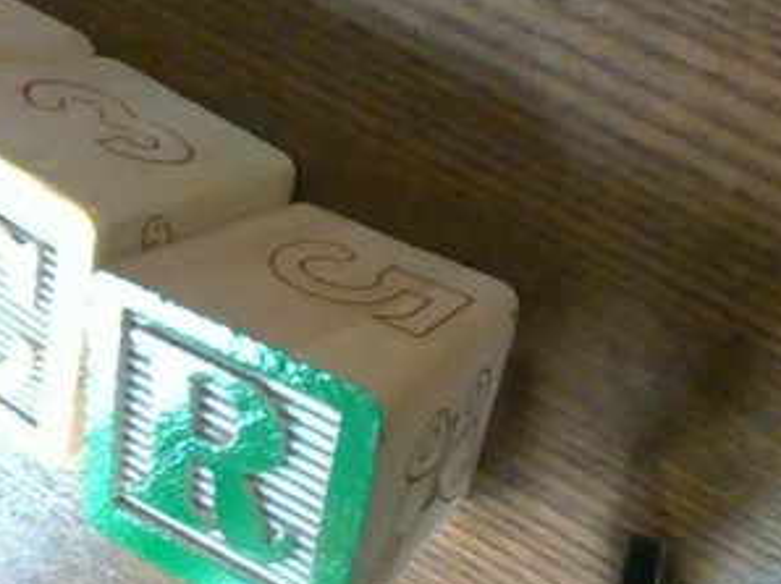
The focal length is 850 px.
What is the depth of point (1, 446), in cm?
13.7
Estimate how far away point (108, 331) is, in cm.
7.5
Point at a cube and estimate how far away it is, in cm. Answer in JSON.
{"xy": [43, 168], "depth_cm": 7.4}
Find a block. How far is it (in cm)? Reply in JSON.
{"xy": [300, 341], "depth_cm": 7.2}
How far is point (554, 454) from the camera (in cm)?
9.8
